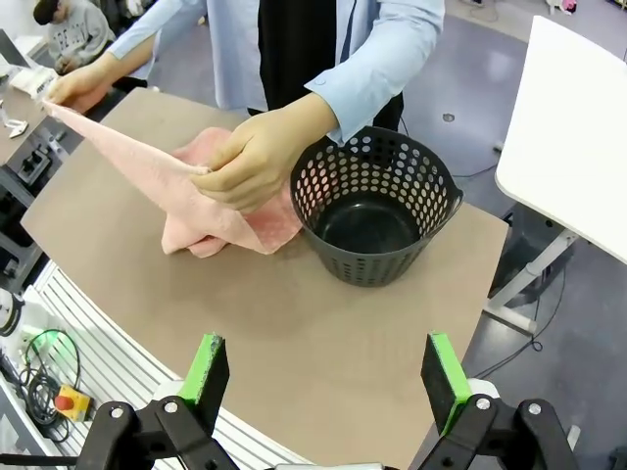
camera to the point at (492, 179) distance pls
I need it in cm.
That's 172.9 cm.
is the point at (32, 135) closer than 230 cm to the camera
Yes
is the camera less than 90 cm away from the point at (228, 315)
Yes
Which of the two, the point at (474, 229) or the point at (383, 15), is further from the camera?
The point at (474, 229) is deeper.
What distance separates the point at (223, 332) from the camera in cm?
That's 63.6 cm.
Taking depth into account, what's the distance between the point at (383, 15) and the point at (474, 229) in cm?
45.5 cm
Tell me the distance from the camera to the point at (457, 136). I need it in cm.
I'd say 187.9 cm.
